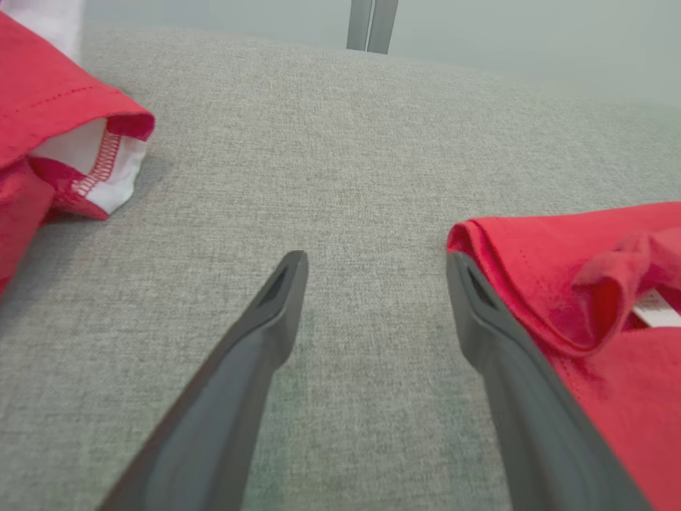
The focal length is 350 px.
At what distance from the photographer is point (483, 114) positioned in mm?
231

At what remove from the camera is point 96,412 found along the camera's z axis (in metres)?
0.099

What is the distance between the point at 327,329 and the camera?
0.393 feet

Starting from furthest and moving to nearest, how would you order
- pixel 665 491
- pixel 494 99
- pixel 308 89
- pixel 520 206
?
pixel 494 99 → pixel 308 89 → pixel 520 206 → pixel 665 491

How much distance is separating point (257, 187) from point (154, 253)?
0.051 meters

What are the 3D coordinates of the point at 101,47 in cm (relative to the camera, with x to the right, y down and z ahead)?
(-16.3, -14.3, 23.7)

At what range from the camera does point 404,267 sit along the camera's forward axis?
0.138m

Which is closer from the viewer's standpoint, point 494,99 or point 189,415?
point 189,415

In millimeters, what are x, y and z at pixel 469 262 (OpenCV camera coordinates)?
(36, 2, 93)

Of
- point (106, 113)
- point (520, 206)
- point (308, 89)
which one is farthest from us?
point (308, 89)

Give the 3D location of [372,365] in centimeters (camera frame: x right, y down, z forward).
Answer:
(1.1, 3.6, 11.4)

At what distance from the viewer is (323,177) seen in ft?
0.545

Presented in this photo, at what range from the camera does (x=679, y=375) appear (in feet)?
0.366

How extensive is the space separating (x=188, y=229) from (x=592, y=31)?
2.496ft

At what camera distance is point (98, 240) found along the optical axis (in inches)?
5.18

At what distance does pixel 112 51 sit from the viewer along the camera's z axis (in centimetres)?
23.4

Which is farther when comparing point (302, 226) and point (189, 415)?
point (302, 226)

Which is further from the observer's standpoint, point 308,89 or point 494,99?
point 494,99

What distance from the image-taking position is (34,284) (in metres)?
0.119

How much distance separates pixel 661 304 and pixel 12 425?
225mm

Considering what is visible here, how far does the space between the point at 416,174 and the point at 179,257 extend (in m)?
0.116

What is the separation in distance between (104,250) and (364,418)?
108 mm
